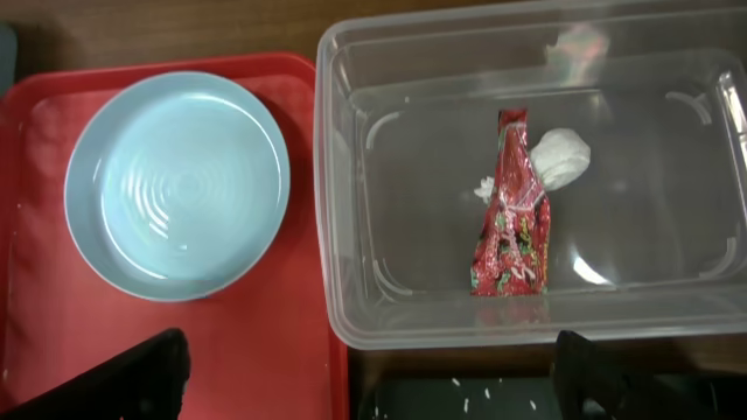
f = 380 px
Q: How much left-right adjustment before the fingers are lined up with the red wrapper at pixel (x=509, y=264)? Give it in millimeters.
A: To line the gripper up with the red wrapper at pixel (x=509, y=264), it needs to move 99 mm to the right.
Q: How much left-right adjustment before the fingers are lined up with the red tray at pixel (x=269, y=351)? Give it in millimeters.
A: To line the gripper up with the red tray at pixel (x=269, y=351), it needs to move 79 mm to the left.
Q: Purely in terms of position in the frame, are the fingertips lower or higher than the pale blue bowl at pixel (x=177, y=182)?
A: In the frame, the fingertips appear lower than the pale blue bowl at pixel (x=177, y=182).
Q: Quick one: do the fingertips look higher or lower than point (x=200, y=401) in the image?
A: The fingertips are higher in the image.
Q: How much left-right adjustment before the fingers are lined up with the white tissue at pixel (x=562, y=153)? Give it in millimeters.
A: To line the gripper up with the white tissue at pixel (x=562, y=153), it needs to move 135 mm to the right.
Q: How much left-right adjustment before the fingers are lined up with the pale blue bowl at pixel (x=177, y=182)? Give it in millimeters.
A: To line the gripper up with the pale blue bowl at pixel (x=177, y=182), it needs to move 162 mm to the left.
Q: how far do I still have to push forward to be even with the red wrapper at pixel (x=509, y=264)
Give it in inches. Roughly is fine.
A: The forward offset of the red wrapper at pixel (x=509, y=264) from the gripper's fingertips along the gripper's axis is 6 in.
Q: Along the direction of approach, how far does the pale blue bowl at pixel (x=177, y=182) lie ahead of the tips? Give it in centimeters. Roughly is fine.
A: In the gripper's forward direction, the gap from the tips to the pale blue bowl at pixel (x=177, y=182) measures 22 cm.
